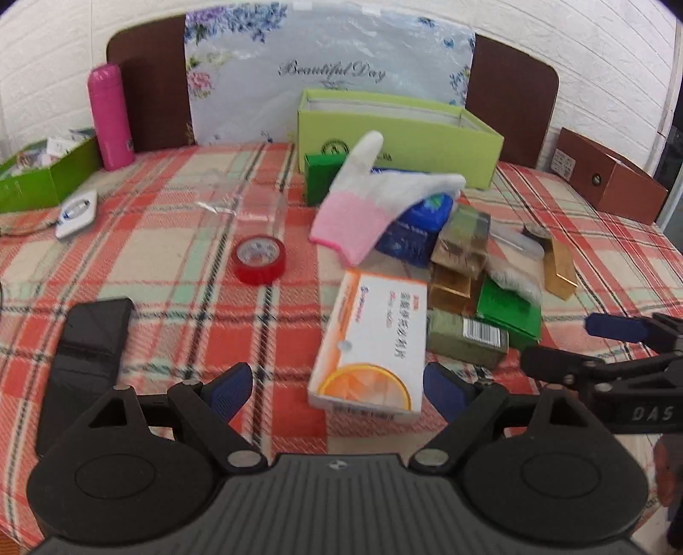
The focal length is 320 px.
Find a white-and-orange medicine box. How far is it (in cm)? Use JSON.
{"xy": [368, 366], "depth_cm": 18.4}
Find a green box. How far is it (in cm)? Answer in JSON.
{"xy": [427, 135], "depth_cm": 35.9}
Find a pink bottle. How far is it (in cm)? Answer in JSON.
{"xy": [105, 85], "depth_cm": 32.3}
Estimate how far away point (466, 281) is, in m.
0.240
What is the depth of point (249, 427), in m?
0.170
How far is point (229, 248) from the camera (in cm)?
28.6
